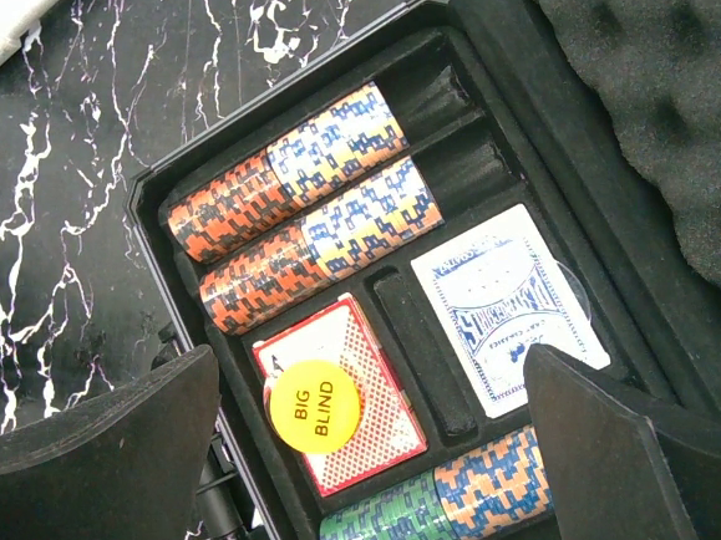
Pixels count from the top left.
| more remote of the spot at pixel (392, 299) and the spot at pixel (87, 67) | The spot at pixel (87, 67) |
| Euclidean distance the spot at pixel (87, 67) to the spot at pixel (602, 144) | 13.4 inches |
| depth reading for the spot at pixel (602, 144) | 9.3 inches |
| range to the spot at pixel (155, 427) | 4.2 inches |
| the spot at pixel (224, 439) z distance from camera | 11.2 inches |
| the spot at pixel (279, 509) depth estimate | 11.0 inches |
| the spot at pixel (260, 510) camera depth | 10.7 inches |
